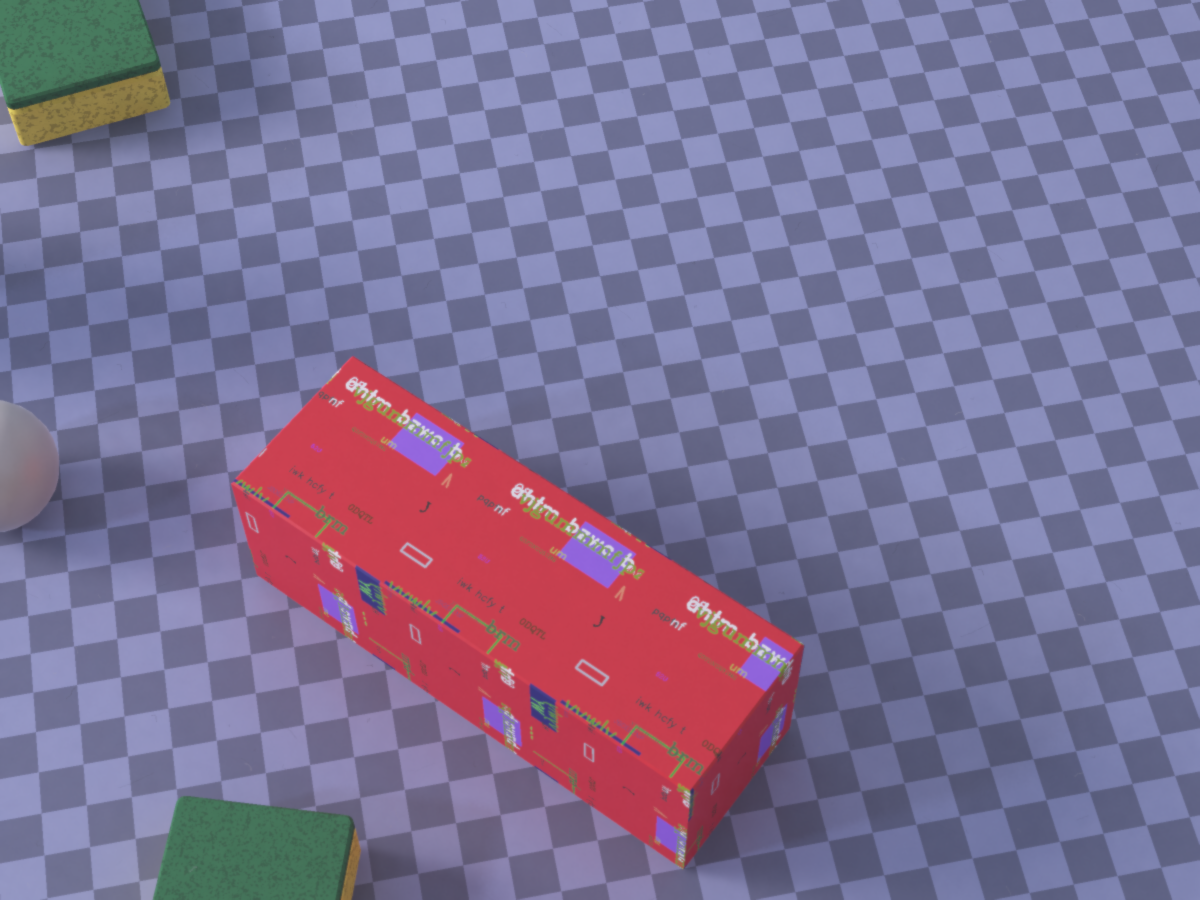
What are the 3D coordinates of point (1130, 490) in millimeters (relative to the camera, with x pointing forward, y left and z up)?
(821, -199, -15)

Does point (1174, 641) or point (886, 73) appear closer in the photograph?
point (1174, 641)

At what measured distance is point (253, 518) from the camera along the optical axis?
0.757 metres

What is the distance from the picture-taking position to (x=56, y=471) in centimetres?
79.8

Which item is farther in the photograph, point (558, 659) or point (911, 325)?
point (911, 325)

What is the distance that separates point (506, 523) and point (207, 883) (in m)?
0.153

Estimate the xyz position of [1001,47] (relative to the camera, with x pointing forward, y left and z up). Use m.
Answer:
(0.934, -0.171, 0.171)

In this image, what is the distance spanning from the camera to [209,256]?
2.879ft

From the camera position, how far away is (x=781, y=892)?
0.740m

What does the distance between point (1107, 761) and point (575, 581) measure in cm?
20.0

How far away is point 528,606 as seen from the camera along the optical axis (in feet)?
2.363

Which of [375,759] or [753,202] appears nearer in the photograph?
[375,759]

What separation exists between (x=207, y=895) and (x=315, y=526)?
125 mm

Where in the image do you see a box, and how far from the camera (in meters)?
[520,608], 0.720 meters

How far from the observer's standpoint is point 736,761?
0.721 metres

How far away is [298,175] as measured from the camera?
899 mm

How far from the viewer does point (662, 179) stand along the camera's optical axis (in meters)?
0.898

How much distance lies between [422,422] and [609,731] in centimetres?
13.2
